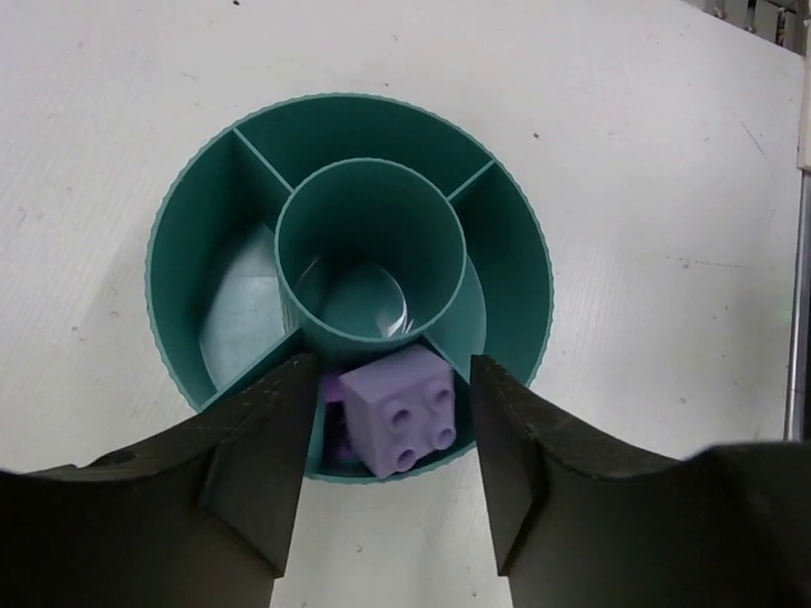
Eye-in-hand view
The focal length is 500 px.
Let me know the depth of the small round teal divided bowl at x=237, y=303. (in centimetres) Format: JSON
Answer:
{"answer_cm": 26.0}
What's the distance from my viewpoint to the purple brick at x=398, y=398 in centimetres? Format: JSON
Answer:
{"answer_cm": 15.9}
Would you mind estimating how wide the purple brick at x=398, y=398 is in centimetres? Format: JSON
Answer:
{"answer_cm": 3.9}
